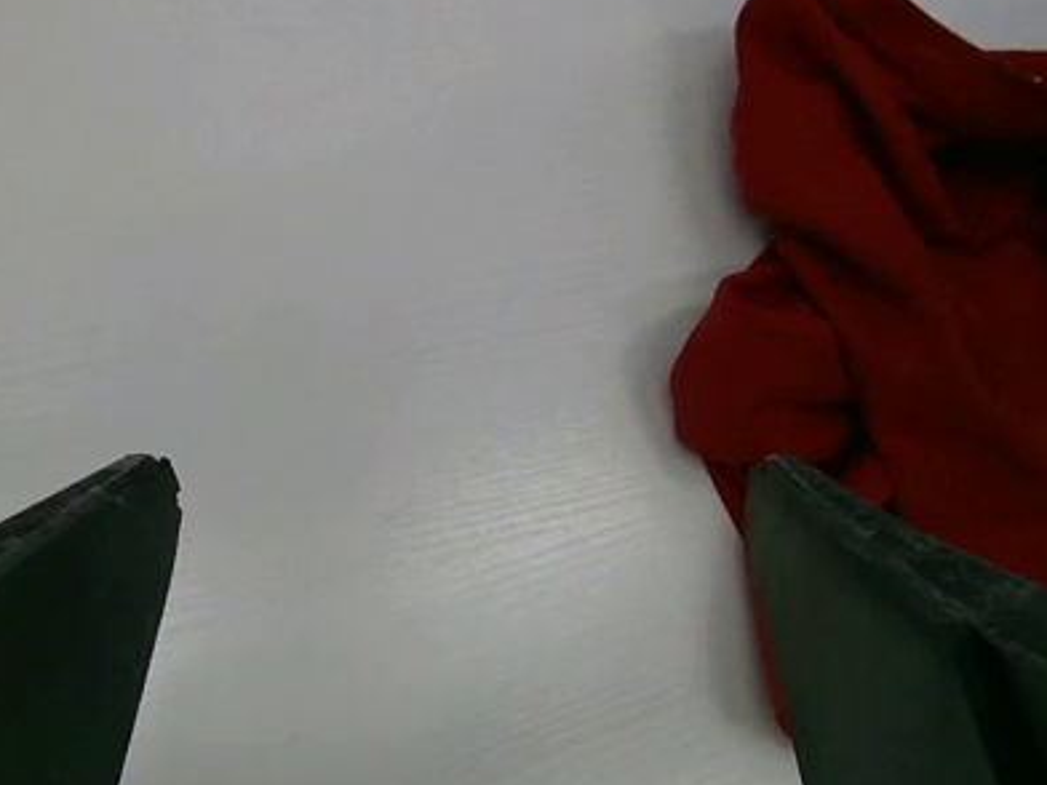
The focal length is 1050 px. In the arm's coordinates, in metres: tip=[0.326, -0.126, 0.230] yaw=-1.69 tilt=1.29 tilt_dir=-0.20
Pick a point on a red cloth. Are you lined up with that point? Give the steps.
Red cloth: at (1010, 233)
Spot straight below the gripper: (310, 647)
Gap right in the picture ≈ 0.280 m
Gap up in the picture ≈ 0.175 m
Picture right, in the arm's axes = (cos(yaw), sin(yaw)) = (cos(-1.69), sin(-1.69)) = (-0.119, -0.993)
Picture up, in the arm's axes = (-sin(yaw), cos(yaw)) = (0.993, -0.119)
Move = gap right × picture right + gap up × picture up = 0.280 × (-0.119, -0.993) + 0.175 × (0.993, -0.119) = (0.140, -0.299) m
New position = tip + move = (0.326, -0.126) + (0.140, -0.299) = (0.466, -0.425) m
Distance to move = √(0.140² + (-0.299)²) = 0.330 m
Lined up (within 0.02 m)? 0.330 ≥ 0.02, so no
